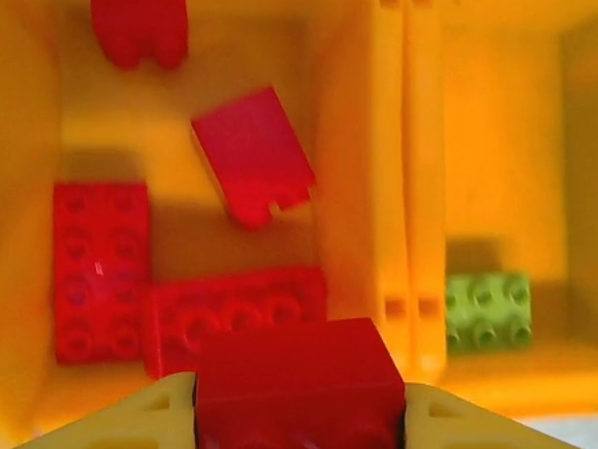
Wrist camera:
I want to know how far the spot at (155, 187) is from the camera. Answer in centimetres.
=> 20.8 centimetres
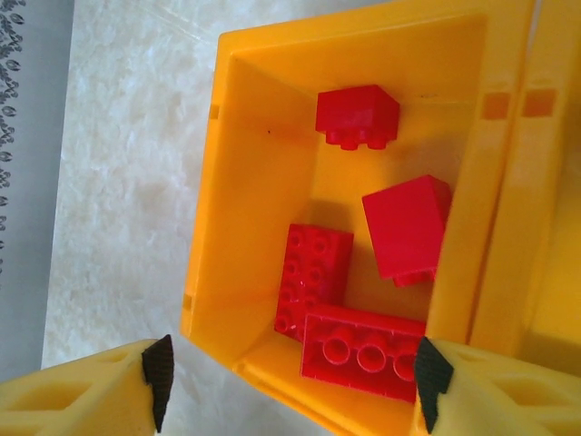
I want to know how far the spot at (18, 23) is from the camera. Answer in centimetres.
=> 46.2 centimetres
